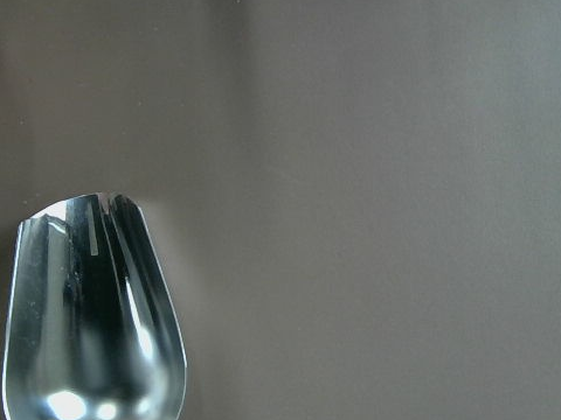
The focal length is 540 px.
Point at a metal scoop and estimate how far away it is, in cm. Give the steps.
Position in the image: (97, 329)
Edges: (5, 332), (180, 332)
Size in the image = 180 - 5 = 175 px
Physical size: about 9.4 cm
Distance from the camera = focal length * physical size / size in the image = 540 * 9.4 / 175 = 29.0 cm
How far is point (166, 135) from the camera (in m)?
0.317
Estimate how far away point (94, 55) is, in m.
0.319
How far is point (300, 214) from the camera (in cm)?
31.2
